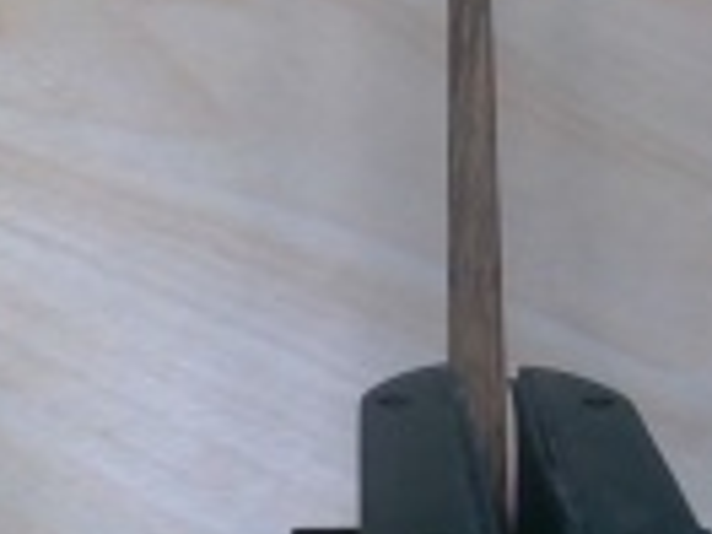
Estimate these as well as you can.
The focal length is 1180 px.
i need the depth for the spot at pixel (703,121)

About 0.166m.

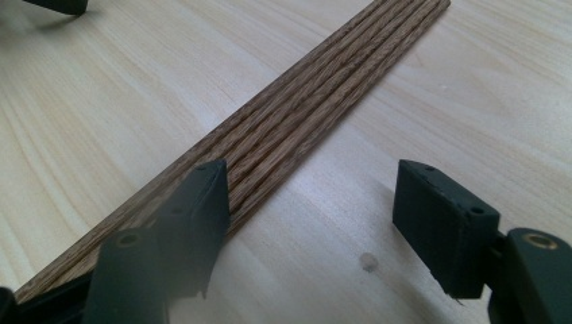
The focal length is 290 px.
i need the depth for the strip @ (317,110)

About 0.127m.

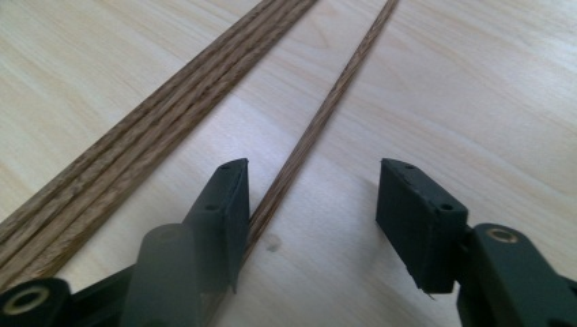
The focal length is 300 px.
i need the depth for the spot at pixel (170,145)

About 0.119m.

